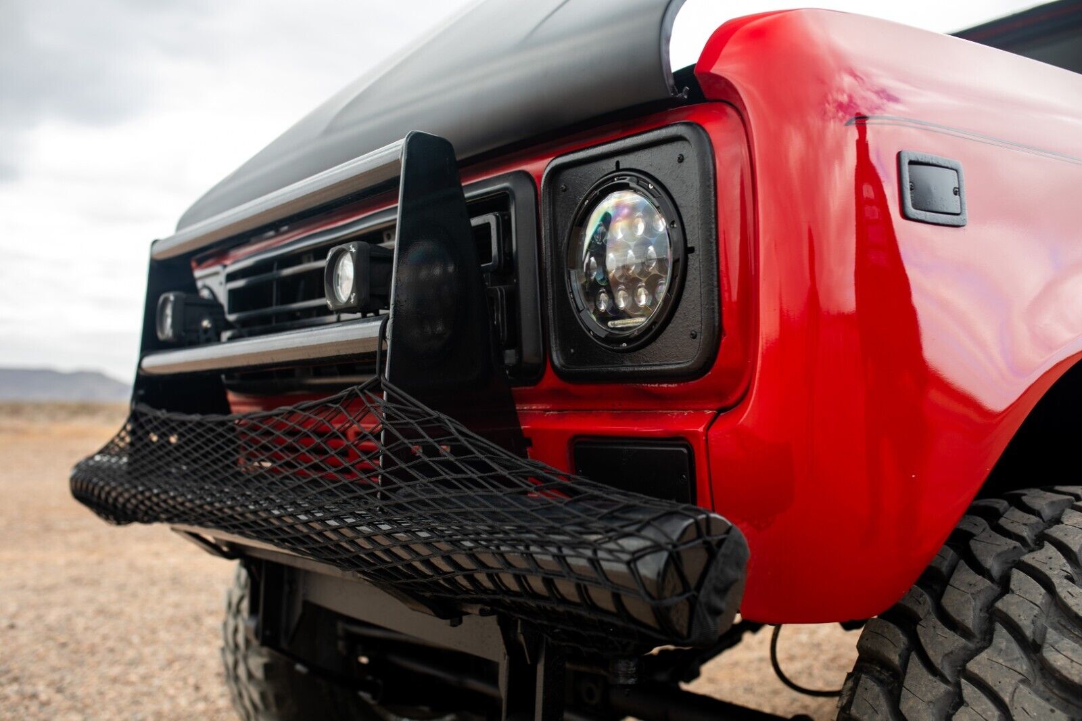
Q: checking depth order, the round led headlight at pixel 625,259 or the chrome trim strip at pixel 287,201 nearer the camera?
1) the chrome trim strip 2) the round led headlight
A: 2
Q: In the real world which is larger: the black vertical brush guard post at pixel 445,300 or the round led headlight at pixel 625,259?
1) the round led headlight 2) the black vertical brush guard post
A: 2
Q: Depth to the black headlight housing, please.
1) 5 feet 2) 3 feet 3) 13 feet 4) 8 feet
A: 1
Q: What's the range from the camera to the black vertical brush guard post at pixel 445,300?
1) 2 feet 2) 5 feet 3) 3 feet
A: 2
